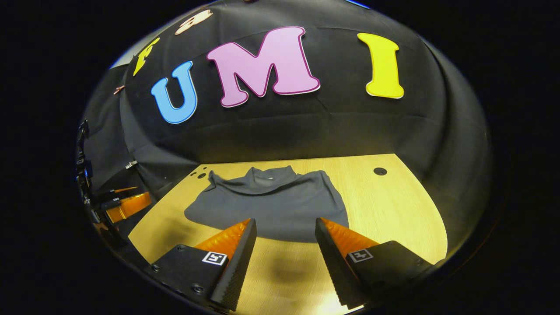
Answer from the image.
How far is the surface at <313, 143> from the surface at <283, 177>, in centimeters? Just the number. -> 19.1
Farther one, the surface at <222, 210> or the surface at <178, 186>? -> surface at <178, 186>
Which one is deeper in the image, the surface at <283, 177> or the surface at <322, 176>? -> surface at <283, 177>
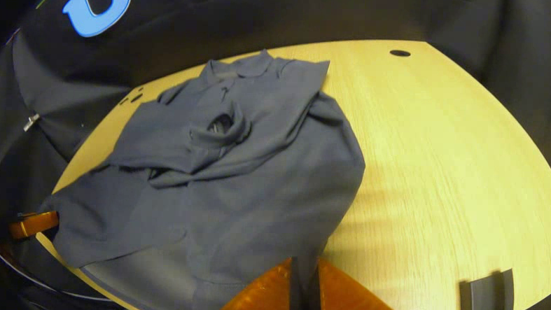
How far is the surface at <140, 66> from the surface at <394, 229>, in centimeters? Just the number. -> 90.1
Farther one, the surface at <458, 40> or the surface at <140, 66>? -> surface at <140, 66>
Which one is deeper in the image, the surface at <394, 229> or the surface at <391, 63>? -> surface at <391, 63>
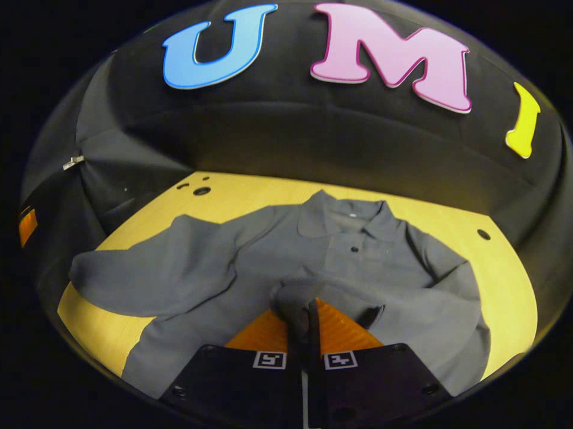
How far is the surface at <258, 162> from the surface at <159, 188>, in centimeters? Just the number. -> 36.8
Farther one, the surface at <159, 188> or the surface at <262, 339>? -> surface at <159, 188>
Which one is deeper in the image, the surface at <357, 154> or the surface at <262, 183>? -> surface at <262, 183>
